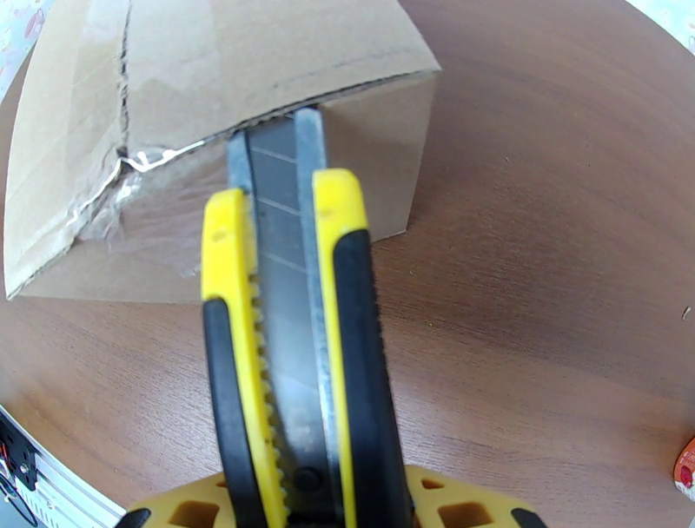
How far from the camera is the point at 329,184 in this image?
6.1 centimetres

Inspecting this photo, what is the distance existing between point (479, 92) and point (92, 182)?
0.249 meters

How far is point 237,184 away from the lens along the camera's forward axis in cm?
6.6

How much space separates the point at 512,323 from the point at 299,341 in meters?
0.186

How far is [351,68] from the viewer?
67 mm

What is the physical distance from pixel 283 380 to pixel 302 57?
6.8cm

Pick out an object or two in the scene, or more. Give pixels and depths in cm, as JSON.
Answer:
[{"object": "knife", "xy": [291, 348], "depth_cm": 6.3}, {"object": "express box", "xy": [225, 60], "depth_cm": 6.9}]

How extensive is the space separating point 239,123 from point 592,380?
256mm

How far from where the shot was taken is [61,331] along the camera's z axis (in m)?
0.250

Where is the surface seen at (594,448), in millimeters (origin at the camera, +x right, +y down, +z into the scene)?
(190, 115, 193)

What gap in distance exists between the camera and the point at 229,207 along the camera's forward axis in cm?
6.2

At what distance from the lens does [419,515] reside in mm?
62

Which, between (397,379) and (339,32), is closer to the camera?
(339,32)

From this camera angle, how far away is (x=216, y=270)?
60mm

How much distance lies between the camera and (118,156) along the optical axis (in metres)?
0.067

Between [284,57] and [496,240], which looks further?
[496,240]

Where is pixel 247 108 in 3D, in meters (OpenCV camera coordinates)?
(-0.018, -0.037, 0.067)
